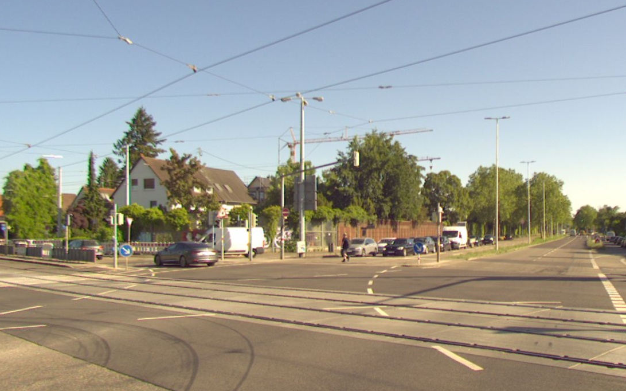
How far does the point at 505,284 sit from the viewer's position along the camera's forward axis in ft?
56.7

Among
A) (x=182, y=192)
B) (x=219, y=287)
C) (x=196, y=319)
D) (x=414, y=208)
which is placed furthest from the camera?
(x=414, y=208)

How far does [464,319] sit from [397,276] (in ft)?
42.0

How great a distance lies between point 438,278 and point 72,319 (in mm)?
12716

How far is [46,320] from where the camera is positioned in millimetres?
11829

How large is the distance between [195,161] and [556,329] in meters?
54.7

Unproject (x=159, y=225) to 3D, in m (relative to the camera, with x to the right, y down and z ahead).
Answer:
(-14.09, 2.80, 55.46)

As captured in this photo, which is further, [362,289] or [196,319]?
[362,289]

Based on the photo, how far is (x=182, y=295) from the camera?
55.9ft

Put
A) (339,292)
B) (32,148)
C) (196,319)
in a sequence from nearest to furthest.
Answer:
(196,319) < (339,292) < (32,148)

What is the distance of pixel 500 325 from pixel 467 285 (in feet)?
28.7

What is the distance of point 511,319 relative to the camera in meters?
9.80

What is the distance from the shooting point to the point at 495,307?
11.6m

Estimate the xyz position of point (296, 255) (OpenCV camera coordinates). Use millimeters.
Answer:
(-1176, 4556, 44983)

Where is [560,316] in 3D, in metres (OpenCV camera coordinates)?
(4.61, 2.17, 10.07)

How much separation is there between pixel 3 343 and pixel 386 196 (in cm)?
6503

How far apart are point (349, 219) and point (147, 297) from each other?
153 ft

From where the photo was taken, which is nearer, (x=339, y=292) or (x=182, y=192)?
(x=339, y=292)

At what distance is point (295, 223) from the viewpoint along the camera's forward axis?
55035 mm

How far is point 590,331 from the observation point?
8.24m

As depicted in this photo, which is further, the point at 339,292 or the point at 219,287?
the point at 219,287

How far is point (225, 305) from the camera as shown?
44.5 feet

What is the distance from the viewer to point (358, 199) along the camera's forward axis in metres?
70.5
